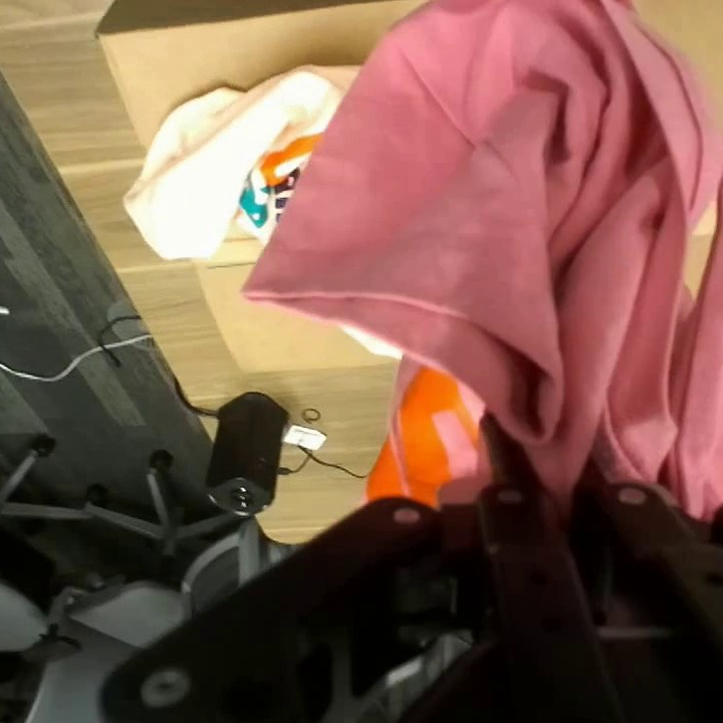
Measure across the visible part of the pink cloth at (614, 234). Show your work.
True span ≈ 8.1 cm
Endpoints: (497, 418), (703, 98)
Apparent span = √((703 − 497)² + (418 − 98)²) = 381 px
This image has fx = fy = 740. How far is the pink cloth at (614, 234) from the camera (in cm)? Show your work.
Distance from the camera = focal length × true span / apparent span = 740 × 8.1 / 381 = 15.7 cm
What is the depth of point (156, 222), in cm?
55.4
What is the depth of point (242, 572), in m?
2.143
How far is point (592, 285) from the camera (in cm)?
14.6
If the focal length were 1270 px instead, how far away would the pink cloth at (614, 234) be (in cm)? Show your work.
Distance from the camera = focal length × true span / apparent span = 1270 × 8.1 / 381 = 27.0 cm
